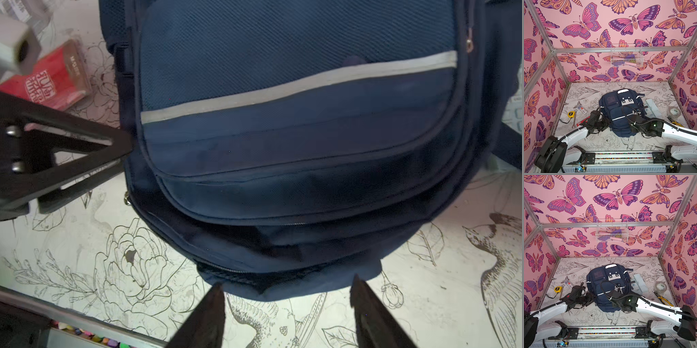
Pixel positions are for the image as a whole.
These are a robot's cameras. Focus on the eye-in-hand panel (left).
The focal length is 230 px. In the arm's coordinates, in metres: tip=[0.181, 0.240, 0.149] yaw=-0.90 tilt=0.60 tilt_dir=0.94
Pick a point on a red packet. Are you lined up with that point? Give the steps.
Red packet: at (52, 78)
Going straight down, the gripper lands at: (304, 252)
Offset right in the picture ~ -0.317 m
Offset up in the picture ~ 0.173 m
Picture right, in the arm's axes = (cos(yaw), sin(yaw)) = (cos(-0.90), sin(-0.90)) = (0.622, -0.783)
Picture up, in the arm's axes = (-sin(yaw), cos(yaw)) = (0.783, 0.622)
Move = offset right * picture right + offset up * picture up = -0.317 * (0.622, -0.783) + 0.173 * (0.783, 0.622) = (-0.062, 0.356) m
New position = tip + move = (0.181, 0.240) + (-0.062, 0.356) = (0.119, 0.596) m
Distance to move = sqrt((-0.062)**2 + 0.356**2) = 0.361 m
Lined up (within 0.02 m)? 0.361 >= 0.02, so no
